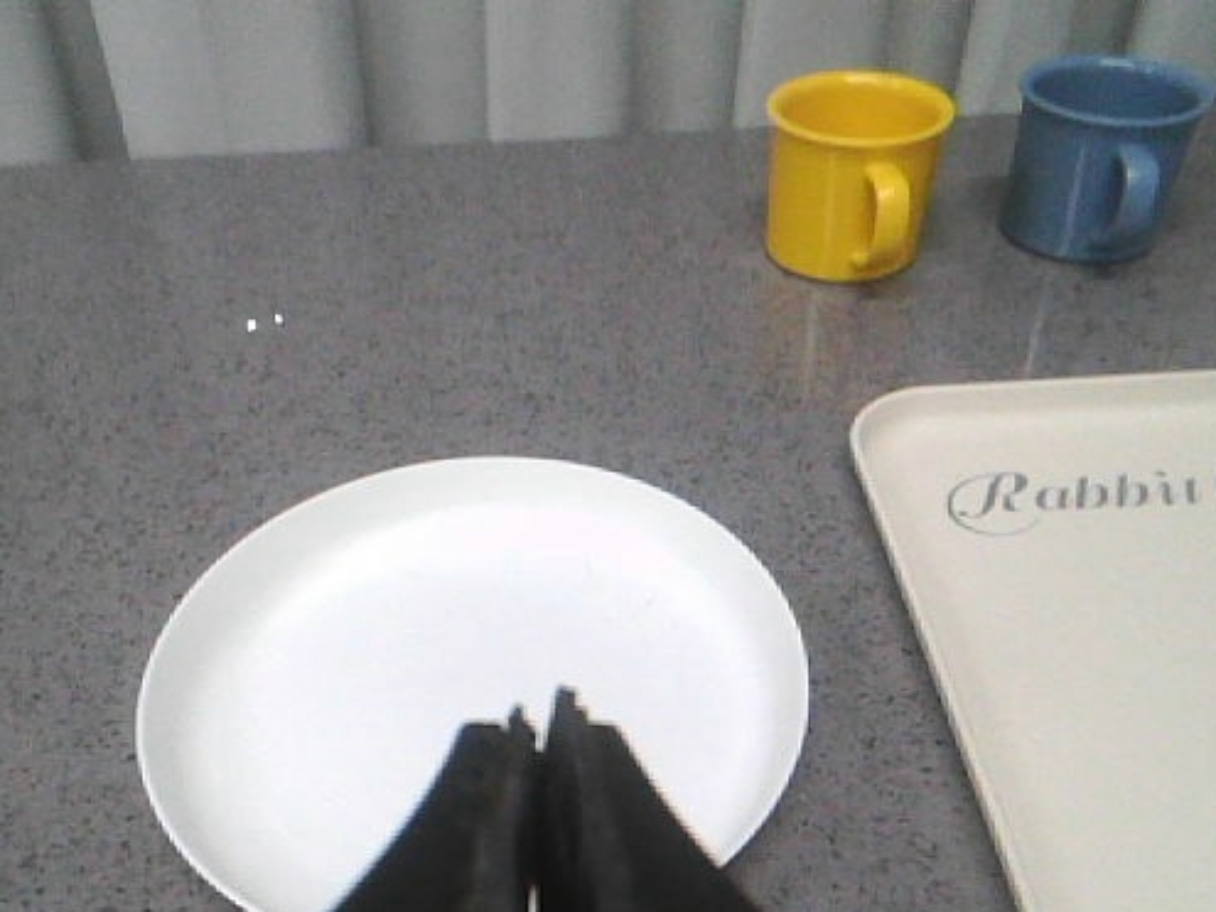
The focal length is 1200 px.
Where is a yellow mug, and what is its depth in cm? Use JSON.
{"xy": [819, 220], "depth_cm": 50.9}
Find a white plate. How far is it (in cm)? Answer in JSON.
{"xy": [426, 601], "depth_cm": 38.4}
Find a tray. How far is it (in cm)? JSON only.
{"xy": [1109, 542], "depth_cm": 38.5}
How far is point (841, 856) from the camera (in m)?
0.31
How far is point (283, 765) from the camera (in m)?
0.34
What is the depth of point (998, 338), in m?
0.49
